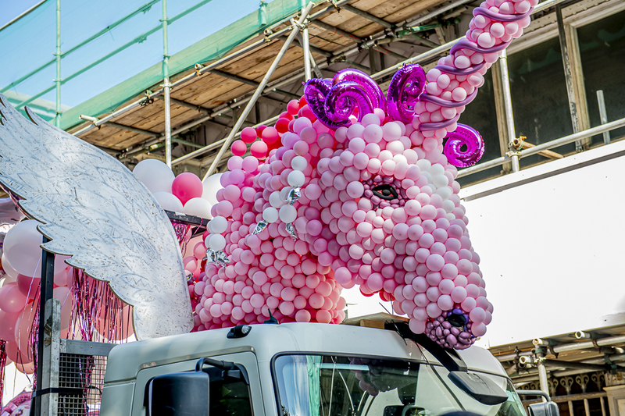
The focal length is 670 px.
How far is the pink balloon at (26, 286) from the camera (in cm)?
397.5
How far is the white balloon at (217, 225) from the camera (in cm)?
357.4
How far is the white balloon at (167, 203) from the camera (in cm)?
420.7
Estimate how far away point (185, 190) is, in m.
4.570
